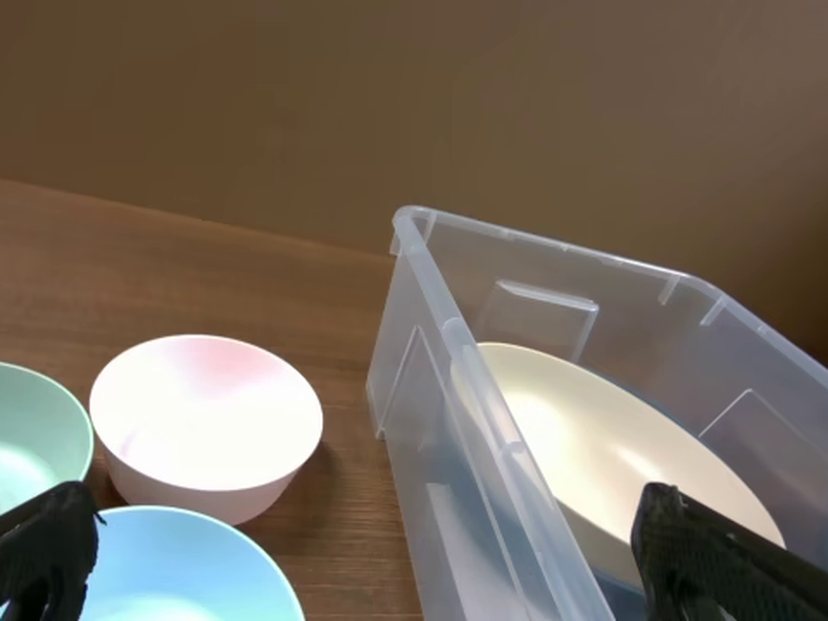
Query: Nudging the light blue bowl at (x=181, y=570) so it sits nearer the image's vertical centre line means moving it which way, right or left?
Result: right
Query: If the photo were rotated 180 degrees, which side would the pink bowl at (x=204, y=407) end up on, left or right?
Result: right
